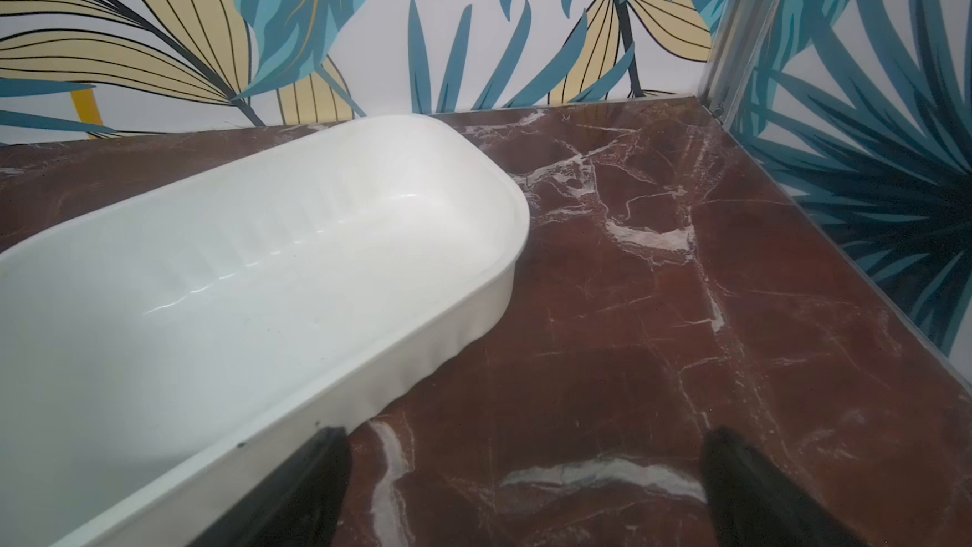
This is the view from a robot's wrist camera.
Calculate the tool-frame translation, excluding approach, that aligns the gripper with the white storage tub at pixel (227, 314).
18.8 cm left / 6.0 cm down.
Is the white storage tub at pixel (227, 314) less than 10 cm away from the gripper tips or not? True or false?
False.
